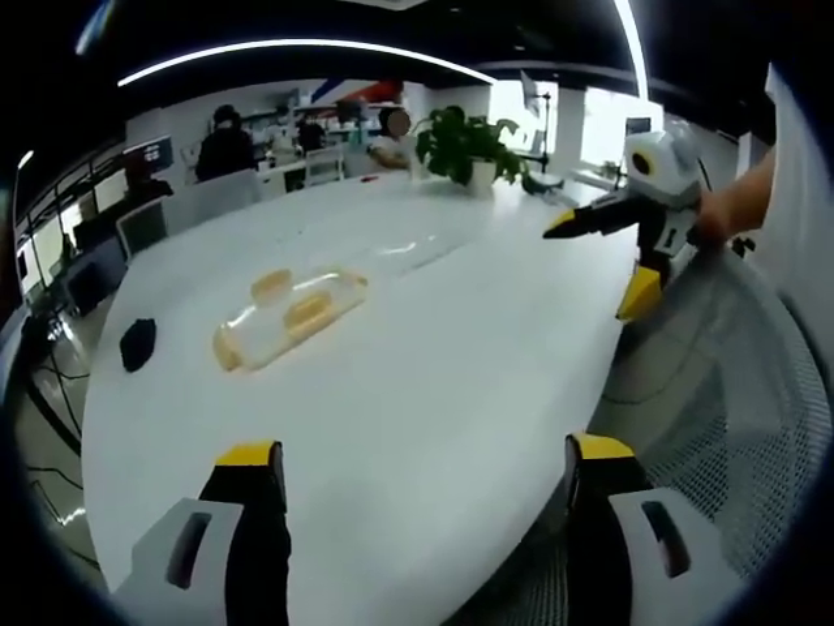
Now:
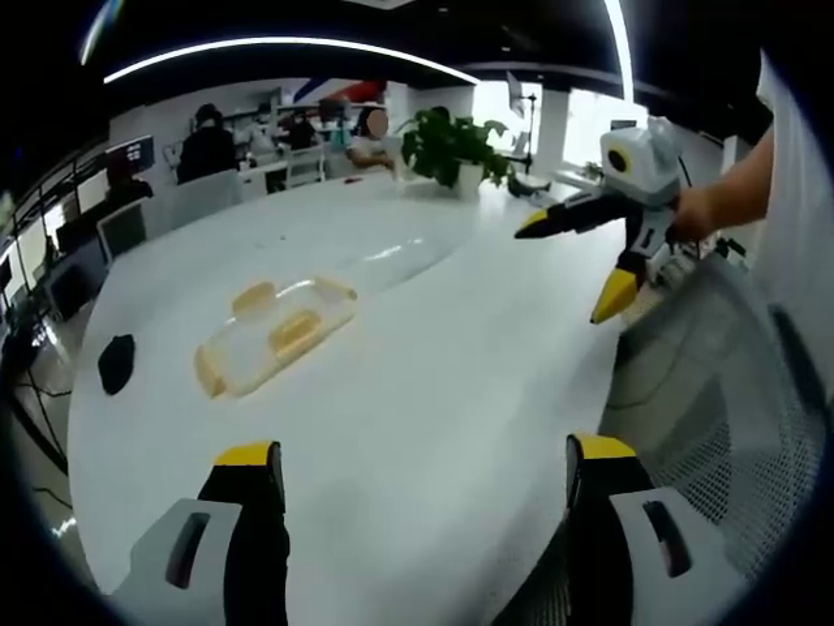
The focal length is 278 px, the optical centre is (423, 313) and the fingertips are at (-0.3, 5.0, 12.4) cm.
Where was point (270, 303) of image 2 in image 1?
[286, 288]
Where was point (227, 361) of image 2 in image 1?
[242, 337]
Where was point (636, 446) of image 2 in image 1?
[633, 439]
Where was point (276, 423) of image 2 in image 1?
[288, 403]
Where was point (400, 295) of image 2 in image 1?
[411, 283]
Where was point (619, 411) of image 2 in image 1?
[619, 404]
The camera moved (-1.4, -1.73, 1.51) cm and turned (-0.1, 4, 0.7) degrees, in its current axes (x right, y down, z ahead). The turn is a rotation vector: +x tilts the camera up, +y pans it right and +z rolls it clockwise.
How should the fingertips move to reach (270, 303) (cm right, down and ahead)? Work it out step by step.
In image 1: (286, 288)
Lens distortion: noticeable, but triangulation still works here
With the camera's turn undone = (286, 288) rotated by (0.1, -4, -0.7) degrees = (261, 288)
Disparity in y = 288 − 303 = -15 px
Pixels from centre = 288 − 313 = -25 px
Depth = (focal length × move down − pixels from centre × move ahead) ÷ disparity = (278 × (-1.73) − (-25) × 1.51) ÷ (-15) = (-480.94 − (-37.75)) ÷ (-15) = -443.19 ÷ (-15) = 29.5 cm
Right of the camera ≈ -18.3 cm
Down from the camera ≈ -1.3 cm
Offset = (right, down, depth) − fingertips = (-18.3, -1.3, 29.5) − (-0.3, 5.0, 12.4) = (-18.0, -6.3, 17.1) cm
Between the fingers? no
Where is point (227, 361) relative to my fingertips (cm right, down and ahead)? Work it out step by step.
In image 1: (242, 337)
Lens distortion: too large to triangulate
Estimated depth ≈ 23.2 cm
Right of the camera ≈ -20.3 cm
Down from the camera ≈ 4.9 cm
Offset = (right, down, depth) − fingertips = (-20.3, 4.9, 23.2) − (-0.3, 5.0, 12.4) = (-20.0, -0.1, 10.8) cm
Between the fingers? no
